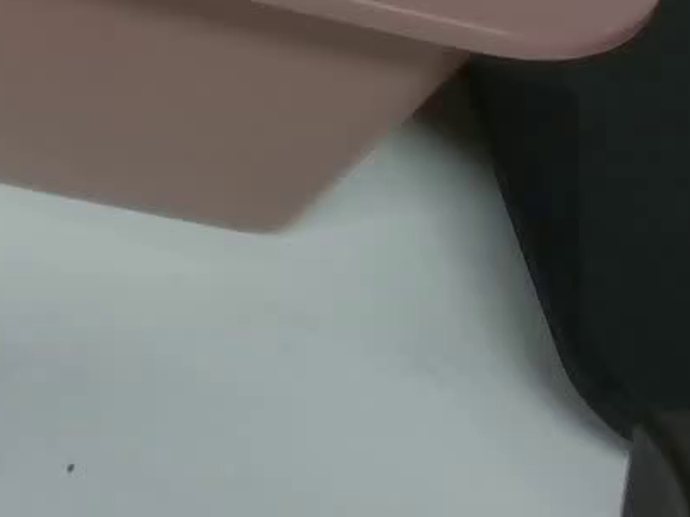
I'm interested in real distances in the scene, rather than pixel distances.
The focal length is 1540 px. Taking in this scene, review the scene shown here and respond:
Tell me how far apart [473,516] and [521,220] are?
0.064m

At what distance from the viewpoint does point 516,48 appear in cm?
21.3

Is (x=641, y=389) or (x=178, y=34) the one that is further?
(x=641, y=389)

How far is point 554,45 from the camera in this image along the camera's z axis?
0.214 meters

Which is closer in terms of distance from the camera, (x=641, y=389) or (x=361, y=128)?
(x=361, y=128)

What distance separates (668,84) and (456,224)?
0.258 feet

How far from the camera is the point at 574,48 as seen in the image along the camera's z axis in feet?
0.707

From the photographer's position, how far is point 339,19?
0.208 metres

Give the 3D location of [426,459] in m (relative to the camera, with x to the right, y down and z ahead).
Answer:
(0.014, 0.035, 0.273)

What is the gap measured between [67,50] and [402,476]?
0.093m

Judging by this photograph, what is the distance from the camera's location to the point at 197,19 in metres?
0.223

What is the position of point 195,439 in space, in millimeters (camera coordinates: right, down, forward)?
(-25, 30, 258)

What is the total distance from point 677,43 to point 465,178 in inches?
3.24

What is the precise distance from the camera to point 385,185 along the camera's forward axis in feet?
1.026

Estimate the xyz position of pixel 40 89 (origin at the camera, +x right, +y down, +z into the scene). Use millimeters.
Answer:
(-49, -27, 244)

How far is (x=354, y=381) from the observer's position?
10.94 inches

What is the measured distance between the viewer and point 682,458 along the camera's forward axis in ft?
0.362

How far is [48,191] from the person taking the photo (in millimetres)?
278

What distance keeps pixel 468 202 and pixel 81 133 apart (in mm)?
93

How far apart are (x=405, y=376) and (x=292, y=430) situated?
27 mm
